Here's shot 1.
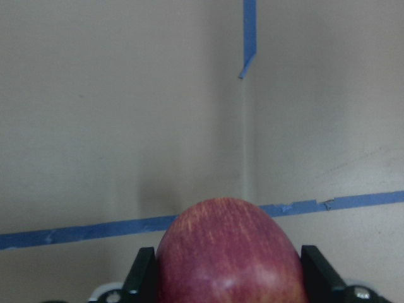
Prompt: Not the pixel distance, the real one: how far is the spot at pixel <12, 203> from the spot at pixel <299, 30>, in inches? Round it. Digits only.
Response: 9

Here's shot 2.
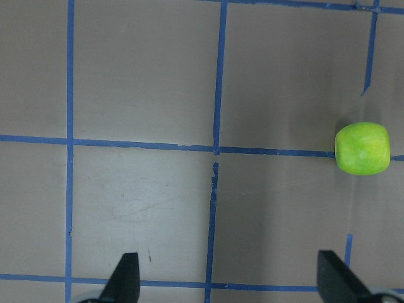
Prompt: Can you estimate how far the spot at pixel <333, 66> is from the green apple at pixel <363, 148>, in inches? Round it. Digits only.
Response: 6

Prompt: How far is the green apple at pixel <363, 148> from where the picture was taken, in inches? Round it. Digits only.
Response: 17

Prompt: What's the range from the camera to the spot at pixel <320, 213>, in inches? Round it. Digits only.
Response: 20

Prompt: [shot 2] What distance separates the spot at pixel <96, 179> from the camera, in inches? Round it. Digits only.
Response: 19

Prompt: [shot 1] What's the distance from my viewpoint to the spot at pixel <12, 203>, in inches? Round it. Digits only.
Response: 7

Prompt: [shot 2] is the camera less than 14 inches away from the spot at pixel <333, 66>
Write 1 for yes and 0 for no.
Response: 0

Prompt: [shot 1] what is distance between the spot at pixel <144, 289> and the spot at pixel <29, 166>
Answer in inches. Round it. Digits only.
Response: 4

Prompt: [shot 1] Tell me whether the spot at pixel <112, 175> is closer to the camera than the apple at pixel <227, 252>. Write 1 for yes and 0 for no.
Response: 0

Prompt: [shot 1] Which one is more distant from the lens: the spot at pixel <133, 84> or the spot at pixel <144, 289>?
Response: spot at pixel <133, 84>

